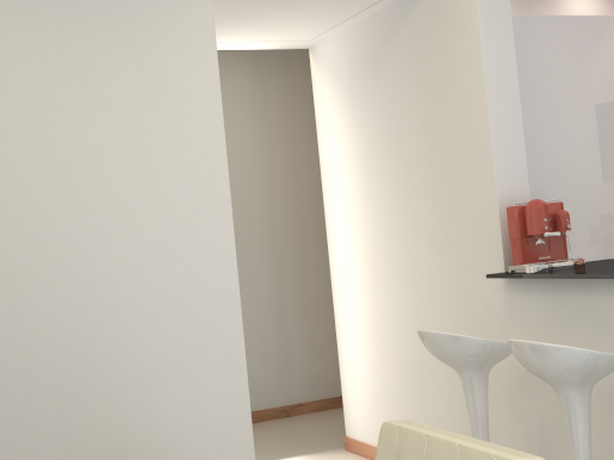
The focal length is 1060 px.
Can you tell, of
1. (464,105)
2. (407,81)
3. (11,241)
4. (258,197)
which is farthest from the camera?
(258,197)

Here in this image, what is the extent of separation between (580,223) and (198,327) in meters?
2.03

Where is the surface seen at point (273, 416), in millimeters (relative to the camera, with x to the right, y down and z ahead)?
(-265, 1533, 8833)

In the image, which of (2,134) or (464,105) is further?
(464,105)

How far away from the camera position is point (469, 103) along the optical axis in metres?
5.26

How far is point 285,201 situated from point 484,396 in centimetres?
445

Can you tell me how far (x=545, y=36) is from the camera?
17.8 ft

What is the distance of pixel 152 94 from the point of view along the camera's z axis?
16.7 ft

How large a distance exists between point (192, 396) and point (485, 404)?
1.39m

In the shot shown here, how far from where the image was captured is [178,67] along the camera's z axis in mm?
5143

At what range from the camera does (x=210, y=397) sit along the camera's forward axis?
202 inches

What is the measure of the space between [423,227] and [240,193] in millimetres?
3201

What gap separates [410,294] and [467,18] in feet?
5.62

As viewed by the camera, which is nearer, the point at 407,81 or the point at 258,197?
the point at 407,81

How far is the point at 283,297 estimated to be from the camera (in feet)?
29.2

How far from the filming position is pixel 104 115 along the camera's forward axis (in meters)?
5.02

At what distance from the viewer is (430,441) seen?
9.18 feet

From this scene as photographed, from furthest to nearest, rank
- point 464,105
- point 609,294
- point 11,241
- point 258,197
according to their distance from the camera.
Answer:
point 258,197 > point 464,105 > point 11,241 > point 609,294

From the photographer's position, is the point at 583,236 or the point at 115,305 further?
the point at 583,236

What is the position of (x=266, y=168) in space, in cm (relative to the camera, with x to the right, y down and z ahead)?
(-33, -51, 890)

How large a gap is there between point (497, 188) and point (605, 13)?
3502 millimetres

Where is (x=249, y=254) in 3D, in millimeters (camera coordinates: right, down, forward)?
(-464, 199, 8830)

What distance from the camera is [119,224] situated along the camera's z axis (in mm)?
5025
